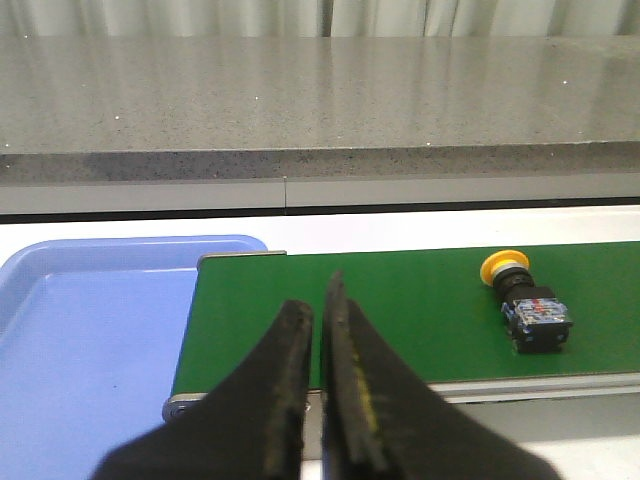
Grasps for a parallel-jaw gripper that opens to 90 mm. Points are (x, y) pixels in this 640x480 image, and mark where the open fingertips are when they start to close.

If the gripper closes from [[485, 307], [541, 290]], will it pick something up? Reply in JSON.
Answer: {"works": true}

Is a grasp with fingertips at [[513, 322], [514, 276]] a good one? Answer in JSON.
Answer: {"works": false, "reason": "too_narrow"}

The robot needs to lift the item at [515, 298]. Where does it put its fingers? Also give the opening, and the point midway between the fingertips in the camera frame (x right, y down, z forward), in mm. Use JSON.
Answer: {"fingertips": [[475, 319], [574, 314]], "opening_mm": 75, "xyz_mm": [151, 73, 365]}

